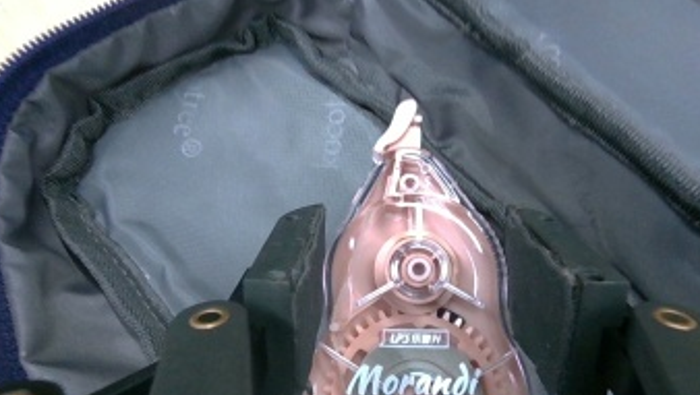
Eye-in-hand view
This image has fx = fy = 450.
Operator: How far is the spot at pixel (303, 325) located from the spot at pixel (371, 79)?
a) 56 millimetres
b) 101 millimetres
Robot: b
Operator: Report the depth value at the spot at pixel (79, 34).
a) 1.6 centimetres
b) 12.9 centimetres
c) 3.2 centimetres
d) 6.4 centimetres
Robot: b
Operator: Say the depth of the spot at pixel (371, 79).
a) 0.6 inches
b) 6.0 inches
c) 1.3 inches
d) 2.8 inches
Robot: b
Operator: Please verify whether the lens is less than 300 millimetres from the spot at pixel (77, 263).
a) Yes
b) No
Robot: a
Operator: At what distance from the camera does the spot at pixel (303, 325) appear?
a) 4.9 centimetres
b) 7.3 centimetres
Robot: b
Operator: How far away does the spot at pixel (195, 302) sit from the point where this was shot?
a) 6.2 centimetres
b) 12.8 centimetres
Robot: b
